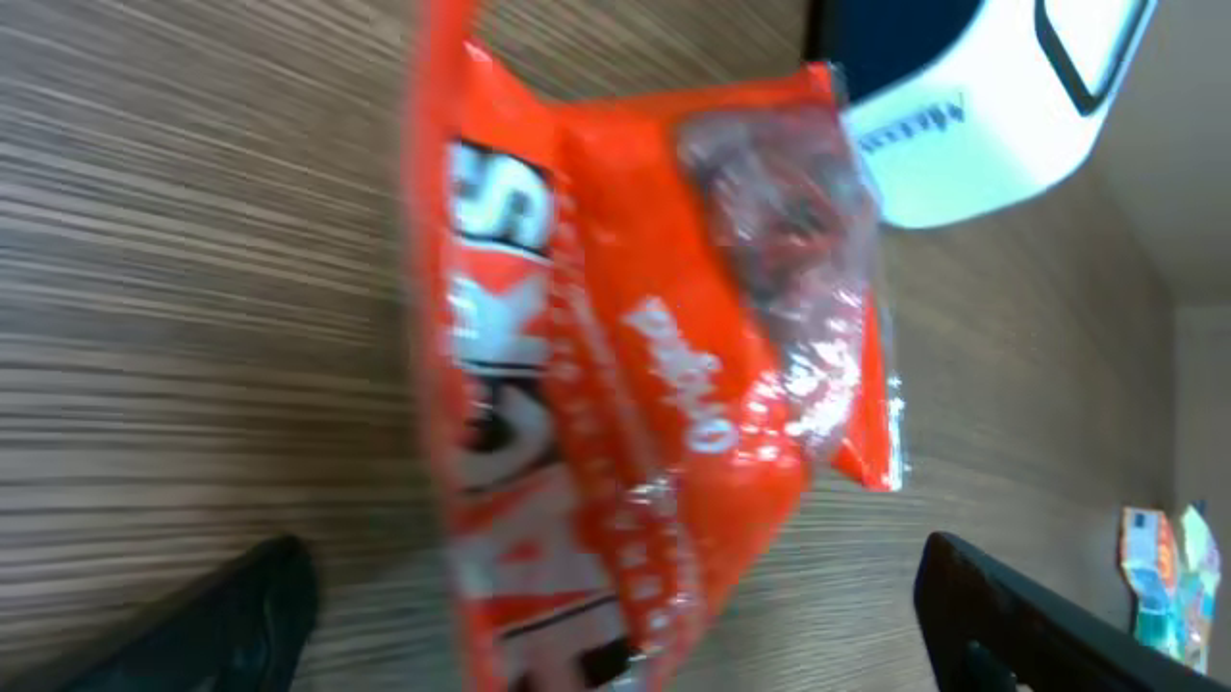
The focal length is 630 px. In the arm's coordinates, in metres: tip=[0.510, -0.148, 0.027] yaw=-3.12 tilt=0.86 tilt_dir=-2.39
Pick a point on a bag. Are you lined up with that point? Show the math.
Bag: pixel (635, 366)
Spot straight below the gripper: (610, 568)
Offset right in the picture ~ 0.000 m
Offset up in the picture ~ 0.031 m
Picture right, in the arm's axes = (cos(yaw), sin(yaw)) = (cos(-3.12), sin(-3.12)) = (-1.000, -0.022)
Picture up, in the arm's axes = (-sin(yaw), cos(yaw)) = (0.022, -1.000)
Move = offset right * picture right + offset up * picture up = 0.000 * (-1.000, -0.022) + 0.031 * (0.022, -1.000) = (0.001, -0.031) m
Goal = tip + move = (0.510, -0.148) + (0.001, -0.031) = (0.511, -0.179) m
Distance to move = sqrt(0.001**2 + (-0.031)**2) = 0.031 m
Lined up (within 0.02 m)? 0.031 >= 0.02, so no
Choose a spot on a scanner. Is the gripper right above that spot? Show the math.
Scanner: pixel (981, 116)
Spot straight below the gripper: (610, 568)
Offset right in the picture ~ 0.116 m
Offset up in the picture ~ 0.102 m
Picture right, in the arm's axes = (cos(yaw), sin(yaw)) = (cos(-3.12), sin(-3.12)) = (-1.000, -0.022)
Picture up, in the arm's axes = (-sin(yaw), cos(yaw)) = (0.022, -1.000)
Move = offset right * picture right + offset up * picture up = 0.116 * (-1.000, -0.022) + 0.102 * (0.022, -1.000) = (-0.114, -0.105) m
Goal = tip + move = (0.510, -0.148) + (-0.114, -0.105) = (0.396, -0.253) m
Distance to move = sqrt((-0.114)**2 + (-0.105)**2) = 0.155 m
Lined up (within 0.02 m)? 0.155 >= 0.02, so no
